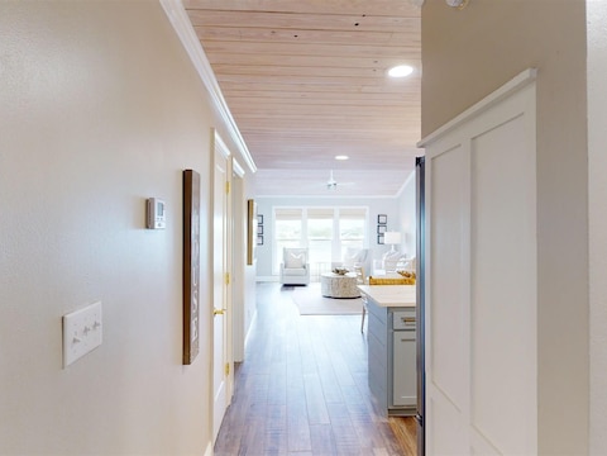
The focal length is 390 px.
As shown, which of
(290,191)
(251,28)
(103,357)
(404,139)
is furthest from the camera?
(290,191)

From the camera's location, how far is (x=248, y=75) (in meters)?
2.43

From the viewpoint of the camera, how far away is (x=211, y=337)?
2479 mm

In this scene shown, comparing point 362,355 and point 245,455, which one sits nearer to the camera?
point 245,455

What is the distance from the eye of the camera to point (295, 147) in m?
4.48

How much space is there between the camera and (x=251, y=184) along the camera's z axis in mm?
5331

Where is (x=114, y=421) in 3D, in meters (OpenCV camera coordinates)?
(-0.53, 0.54, 1.10)

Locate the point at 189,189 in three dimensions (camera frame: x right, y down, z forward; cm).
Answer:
(-53, -18, 182)

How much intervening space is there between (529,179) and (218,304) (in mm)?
2290

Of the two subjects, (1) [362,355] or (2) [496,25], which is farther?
(1) [362,355]

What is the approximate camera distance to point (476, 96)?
49.4 inches

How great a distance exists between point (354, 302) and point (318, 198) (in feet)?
11.9

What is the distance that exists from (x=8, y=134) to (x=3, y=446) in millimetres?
520

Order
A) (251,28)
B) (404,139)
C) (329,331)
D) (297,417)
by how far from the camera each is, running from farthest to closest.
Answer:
(329,331) → (404,139) → (297,417) → (251,28)

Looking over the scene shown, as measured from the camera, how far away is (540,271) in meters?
0.93

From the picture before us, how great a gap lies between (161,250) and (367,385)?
8.99ft

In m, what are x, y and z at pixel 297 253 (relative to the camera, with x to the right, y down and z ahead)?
(-0.15, 0.67, 10.03)

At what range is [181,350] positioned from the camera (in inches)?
70.6

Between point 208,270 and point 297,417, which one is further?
point 297,417

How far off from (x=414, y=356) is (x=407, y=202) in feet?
22.9

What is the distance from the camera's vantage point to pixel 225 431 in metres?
2.79

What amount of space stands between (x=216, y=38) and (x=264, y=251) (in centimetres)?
864

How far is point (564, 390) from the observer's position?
86cm
